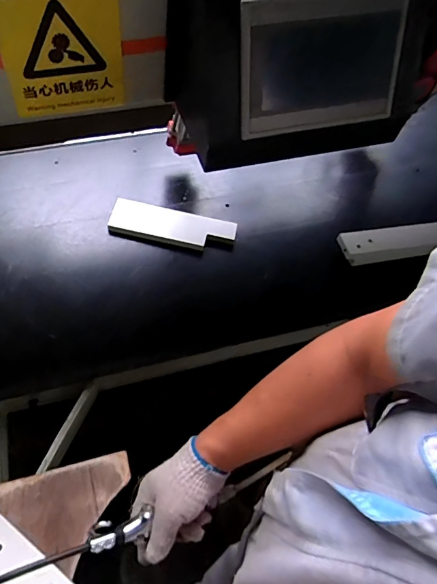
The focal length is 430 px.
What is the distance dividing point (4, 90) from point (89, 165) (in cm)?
35.2

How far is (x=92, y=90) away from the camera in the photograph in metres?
0.53

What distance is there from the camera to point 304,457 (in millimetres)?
500

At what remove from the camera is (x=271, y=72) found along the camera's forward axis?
1.688 ft

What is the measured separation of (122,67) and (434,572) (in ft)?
1.82

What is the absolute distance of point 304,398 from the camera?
0.49 meters

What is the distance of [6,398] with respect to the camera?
664 millimetres

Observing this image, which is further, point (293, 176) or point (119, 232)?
point (293, 176)

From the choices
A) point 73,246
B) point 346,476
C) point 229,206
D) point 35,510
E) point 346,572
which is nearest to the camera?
point 346,572

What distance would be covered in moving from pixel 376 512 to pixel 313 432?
0.23 meters

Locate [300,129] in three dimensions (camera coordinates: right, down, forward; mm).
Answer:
(97, -199, 516)

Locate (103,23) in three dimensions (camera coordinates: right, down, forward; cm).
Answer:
(-13.3, -31.3, 45.6)

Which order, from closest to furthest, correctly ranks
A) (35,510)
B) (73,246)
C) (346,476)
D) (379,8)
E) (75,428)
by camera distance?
1. (346,476)
2. (379,8)
3. (35,510)
4. (75,428)
5. (73,246)

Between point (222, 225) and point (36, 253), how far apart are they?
350mm

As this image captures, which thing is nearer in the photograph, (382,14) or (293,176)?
(382,14)

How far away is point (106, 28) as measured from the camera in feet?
1.52

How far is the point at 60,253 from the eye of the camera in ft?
2.51

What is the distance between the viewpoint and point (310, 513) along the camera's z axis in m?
0.37

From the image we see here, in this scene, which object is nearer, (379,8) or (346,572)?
(346,572)

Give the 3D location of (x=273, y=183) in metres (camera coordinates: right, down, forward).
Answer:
(0.107, -0.225, 0.876)

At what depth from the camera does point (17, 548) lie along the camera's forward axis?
1.793ft

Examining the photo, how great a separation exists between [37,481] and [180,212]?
19.60 inches

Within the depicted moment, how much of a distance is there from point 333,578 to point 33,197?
30.02 inches
